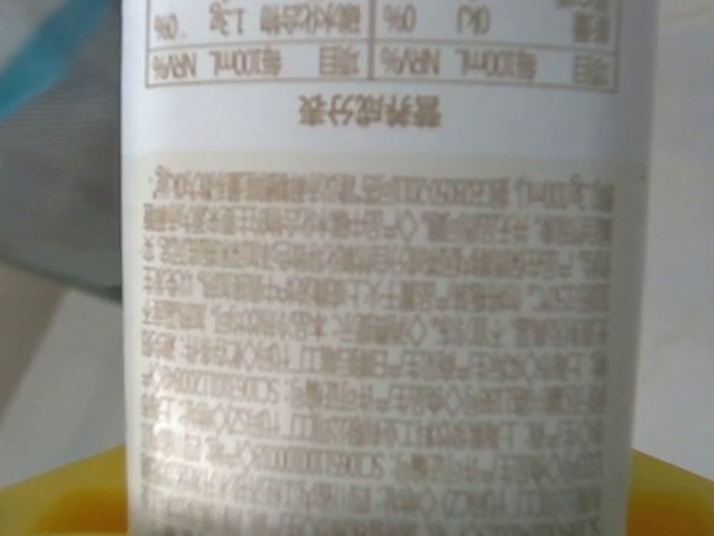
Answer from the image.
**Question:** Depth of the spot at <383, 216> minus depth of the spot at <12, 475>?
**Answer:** -56.4 cm.

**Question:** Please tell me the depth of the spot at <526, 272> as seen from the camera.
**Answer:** 4.7 cm.

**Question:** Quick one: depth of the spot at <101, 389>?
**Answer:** 57.3 cm.

